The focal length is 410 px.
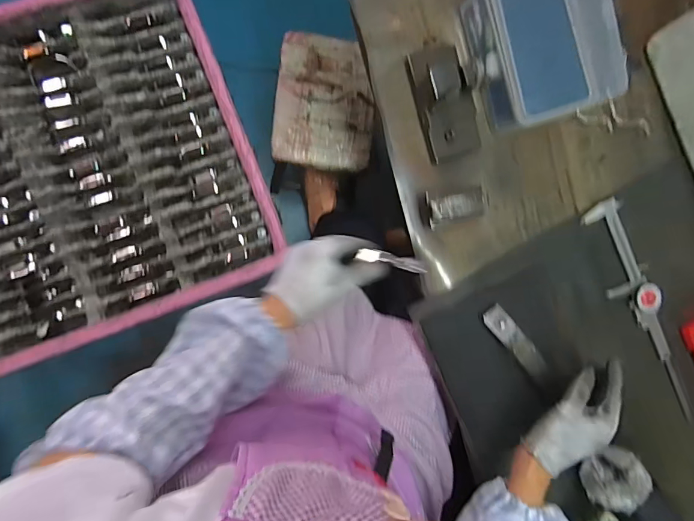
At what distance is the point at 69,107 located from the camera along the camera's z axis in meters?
0.720

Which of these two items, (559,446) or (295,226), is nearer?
(559,446)

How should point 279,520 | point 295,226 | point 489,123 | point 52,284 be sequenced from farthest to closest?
point 295,226, point 52,284, point 489,123, point 279,520

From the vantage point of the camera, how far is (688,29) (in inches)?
19.90

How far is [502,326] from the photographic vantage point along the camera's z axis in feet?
1.677

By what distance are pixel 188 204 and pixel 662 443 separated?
33.29 inches

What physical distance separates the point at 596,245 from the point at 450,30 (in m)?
0.345

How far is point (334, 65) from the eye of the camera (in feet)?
2.959

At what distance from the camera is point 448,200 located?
472 millimetres

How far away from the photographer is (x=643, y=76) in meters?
0.573

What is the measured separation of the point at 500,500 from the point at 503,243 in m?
0.305

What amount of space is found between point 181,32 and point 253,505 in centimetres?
78.8

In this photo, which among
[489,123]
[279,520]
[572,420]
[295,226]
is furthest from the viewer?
[295,226]

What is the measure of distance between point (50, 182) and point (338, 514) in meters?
0.767

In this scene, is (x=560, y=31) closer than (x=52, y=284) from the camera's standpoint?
Yes

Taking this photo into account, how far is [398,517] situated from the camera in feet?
0.888

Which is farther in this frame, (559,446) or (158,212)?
(158,212)

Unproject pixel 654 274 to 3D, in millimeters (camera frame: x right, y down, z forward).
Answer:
(526, 24, 704)

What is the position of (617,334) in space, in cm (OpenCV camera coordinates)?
(37.4, 10.2, 56.6)

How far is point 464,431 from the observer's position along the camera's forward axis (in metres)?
0.539

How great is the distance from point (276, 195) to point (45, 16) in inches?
26.58

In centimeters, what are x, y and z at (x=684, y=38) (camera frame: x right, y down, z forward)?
(41.4, -27.3, 51.4)

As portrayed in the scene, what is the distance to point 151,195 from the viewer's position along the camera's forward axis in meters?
0.707
